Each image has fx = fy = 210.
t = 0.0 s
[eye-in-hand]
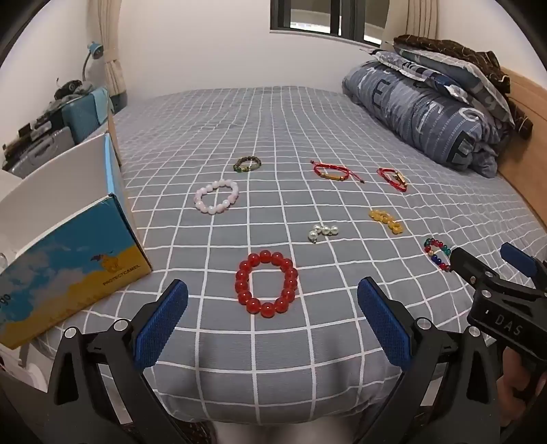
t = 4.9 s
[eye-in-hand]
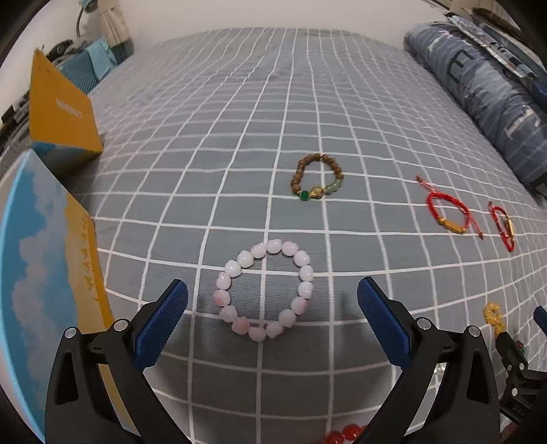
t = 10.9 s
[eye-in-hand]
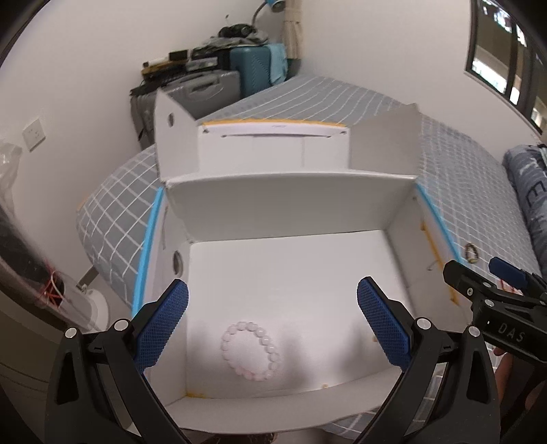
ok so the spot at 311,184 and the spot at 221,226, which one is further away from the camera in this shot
spot at 221,226
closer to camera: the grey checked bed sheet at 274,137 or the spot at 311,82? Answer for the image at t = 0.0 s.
grey checked bed sheet at 274,137
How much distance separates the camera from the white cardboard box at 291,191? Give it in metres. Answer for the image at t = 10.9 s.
0.245
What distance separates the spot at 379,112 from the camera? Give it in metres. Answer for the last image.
0.790
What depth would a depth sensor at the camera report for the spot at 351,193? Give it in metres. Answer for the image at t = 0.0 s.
0.345
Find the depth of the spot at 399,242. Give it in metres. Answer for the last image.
0.295
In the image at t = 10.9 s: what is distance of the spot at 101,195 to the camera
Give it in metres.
0.362
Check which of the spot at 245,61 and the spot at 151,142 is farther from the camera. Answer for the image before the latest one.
spot at 245,61
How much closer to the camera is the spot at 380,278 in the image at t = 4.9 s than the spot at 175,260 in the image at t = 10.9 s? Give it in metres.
0.085
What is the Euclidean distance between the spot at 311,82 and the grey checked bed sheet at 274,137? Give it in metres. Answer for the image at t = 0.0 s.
0.801
